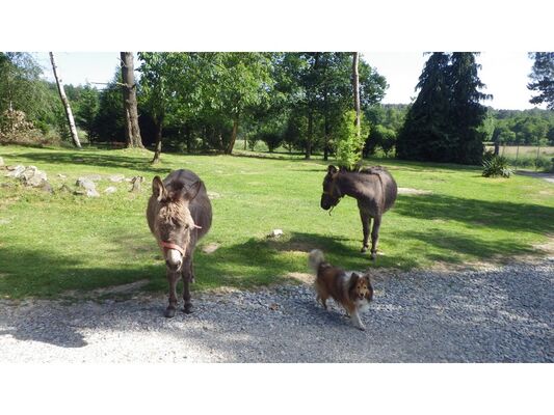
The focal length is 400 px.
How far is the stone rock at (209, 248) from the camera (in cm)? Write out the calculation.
Opposite edges: (201, 250), (220, 245)
Real size ≈ 38.2 cm
Size in the image = √((220 − 201)² + (250 − 245)²) = 20 px
Distance = focal length × real size ÷ size in the image = 400 × 38.2 ÷ 20 = 764.0 cm
